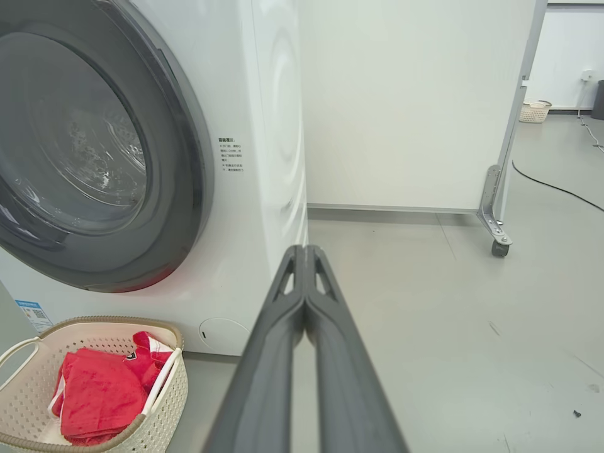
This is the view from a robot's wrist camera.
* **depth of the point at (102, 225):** 18.3 inches
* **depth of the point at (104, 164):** 17.3 inches
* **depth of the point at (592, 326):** 25.7 inches
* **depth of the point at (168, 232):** 15.7 inches
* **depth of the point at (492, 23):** 25.3 inches
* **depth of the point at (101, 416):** 16.9 inches
